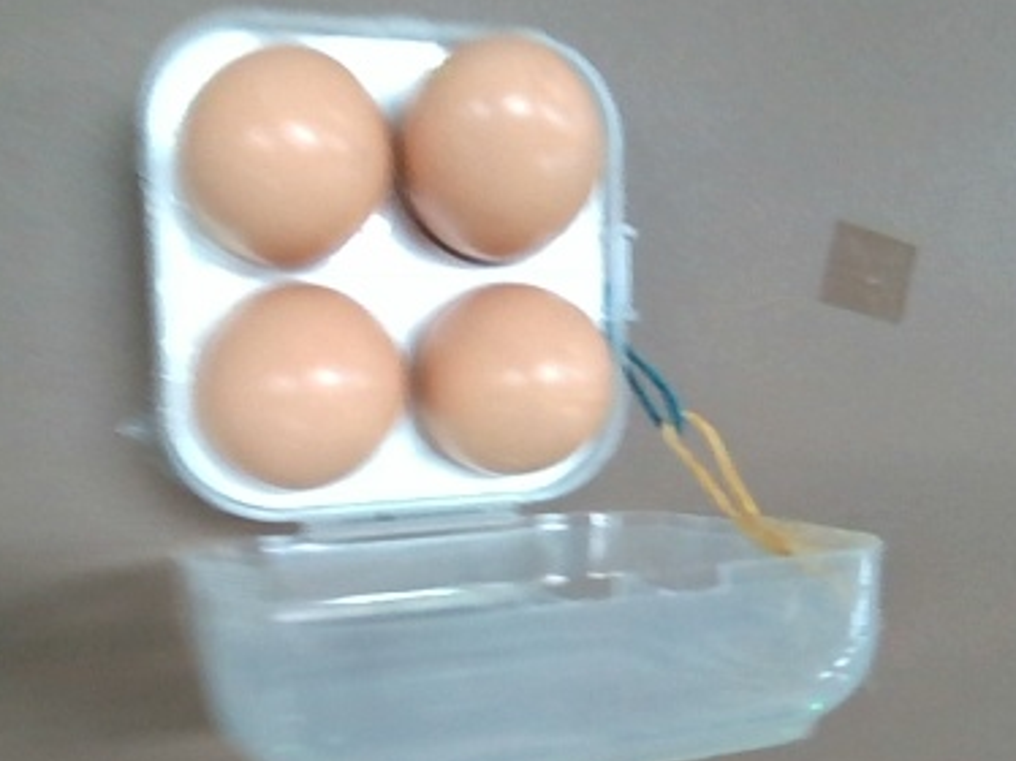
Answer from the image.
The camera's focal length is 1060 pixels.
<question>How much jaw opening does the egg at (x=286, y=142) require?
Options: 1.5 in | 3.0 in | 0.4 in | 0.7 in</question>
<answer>1.5 in</answer>
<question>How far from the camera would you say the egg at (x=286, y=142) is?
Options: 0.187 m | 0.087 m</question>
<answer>0.187 m</answer>
